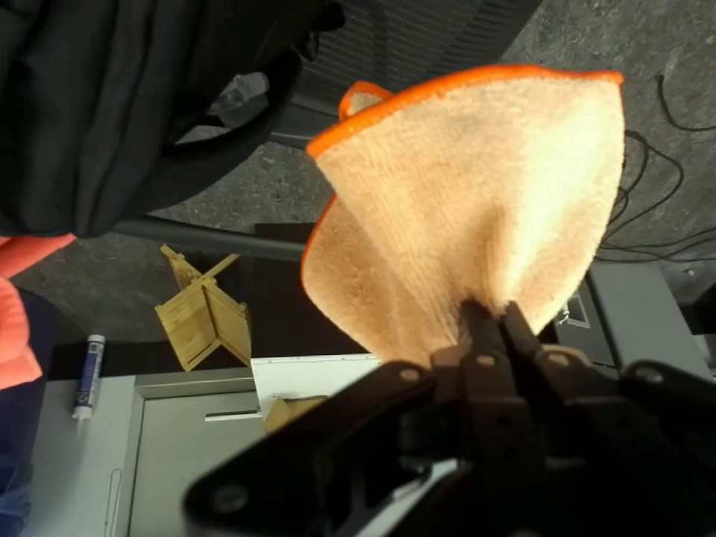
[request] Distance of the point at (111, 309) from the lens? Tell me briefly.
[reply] Roughly 2.02 m from the viewpoint.
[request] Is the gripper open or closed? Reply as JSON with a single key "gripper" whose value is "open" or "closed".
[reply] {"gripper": "closed"}
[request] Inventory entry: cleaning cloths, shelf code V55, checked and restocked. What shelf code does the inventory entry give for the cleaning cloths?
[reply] The shelf code for the cleaning cloths is V55.
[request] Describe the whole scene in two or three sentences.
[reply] A dark gripper holds up a pale orange cloth with a bright orange edge. Around it are a black bag, a small yellowish wooden object, a white tube with a blue label, and pale grey surfaces. Thin black cables lie on a grey floor at the upper right.
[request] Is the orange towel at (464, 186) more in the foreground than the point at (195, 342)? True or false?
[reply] true
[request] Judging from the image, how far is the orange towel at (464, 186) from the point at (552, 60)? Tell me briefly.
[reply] roughly 1.22 m
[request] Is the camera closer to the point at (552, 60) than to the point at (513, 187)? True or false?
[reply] false
